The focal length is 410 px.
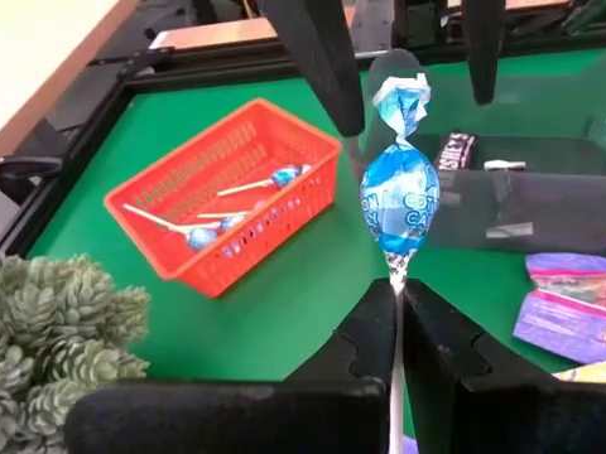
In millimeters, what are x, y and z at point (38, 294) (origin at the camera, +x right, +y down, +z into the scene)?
(-115, 30, 188)

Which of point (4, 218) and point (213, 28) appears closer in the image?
point (4, 218)

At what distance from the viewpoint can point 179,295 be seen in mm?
320

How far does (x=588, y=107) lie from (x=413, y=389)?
322 millimetres

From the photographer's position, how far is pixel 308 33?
98 mm

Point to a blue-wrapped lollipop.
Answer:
(400, 207)

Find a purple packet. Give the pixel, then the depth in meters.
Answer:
[585, 303], 0.224 meters

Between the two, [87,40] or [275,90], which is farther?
[87,40]

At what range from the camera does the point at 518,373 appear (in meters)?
0.057

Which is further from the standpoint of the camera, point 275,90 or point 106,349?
point 275,90

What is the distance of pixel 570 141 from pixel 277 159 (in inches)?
9.97

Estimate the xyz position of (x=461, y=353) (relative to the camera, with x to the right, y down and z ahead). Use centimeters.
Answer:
(2.6, 2.1, 6.4)

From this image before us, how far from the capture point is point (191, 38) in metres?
0.599

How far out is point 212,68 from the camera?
51.4cm

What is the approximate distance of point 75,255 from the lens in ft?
1.238

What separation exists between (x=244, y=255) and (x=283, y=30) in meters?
0.212

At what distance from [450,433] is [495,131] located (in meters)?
0.335

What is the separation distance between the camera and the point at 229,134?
0.357m

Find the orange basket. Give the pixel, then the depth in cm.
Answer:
(219, 201), 36.9 cm

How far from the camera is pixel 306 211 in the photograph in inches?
12.46
